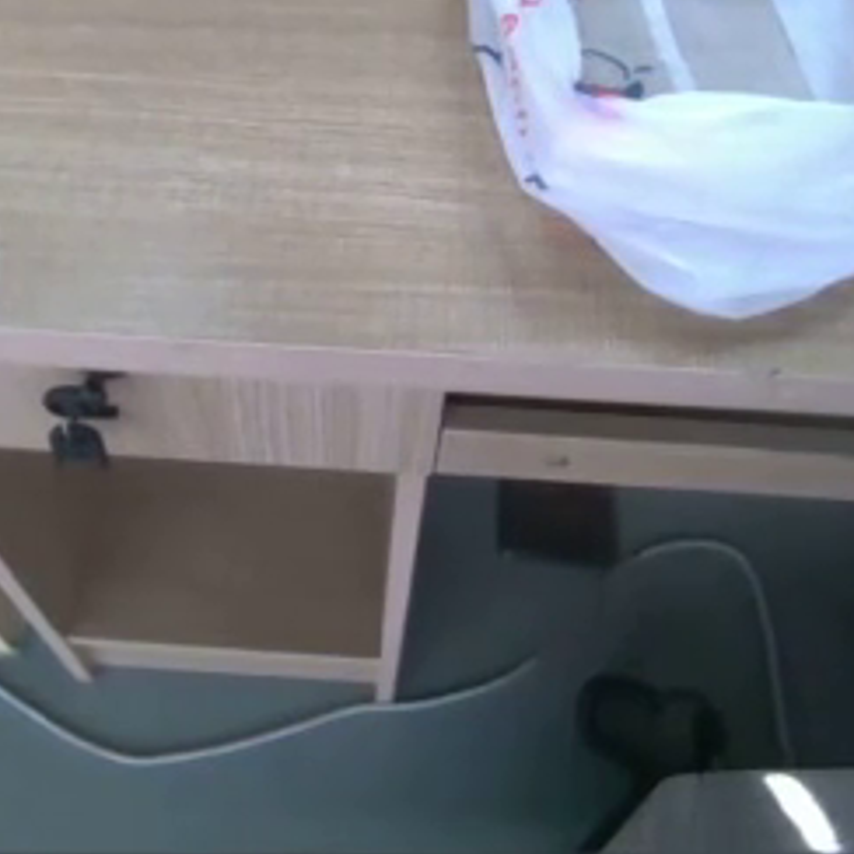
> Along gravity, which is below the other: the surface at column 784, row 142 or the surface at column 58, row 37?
the surface at column 58, row 37
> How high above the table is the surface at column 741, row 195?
6.3 centimeters
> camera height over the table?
37.9 centimeters
